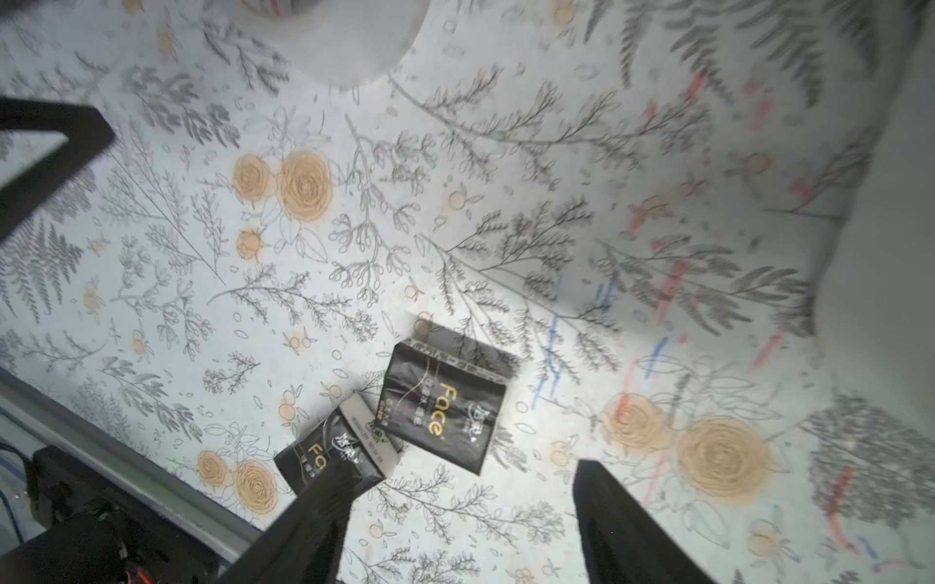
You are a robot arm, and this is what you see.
(1) Relative to my fingertips, how far to the side is the black packet at 439,396, in cm?
Solution: Around 1.3 centimetres left.
(2) Along the gripper's forward direction, how far do the fingertips have left to the black packet at 439,396, in cm?
Solution: About 6.3 centimetres.
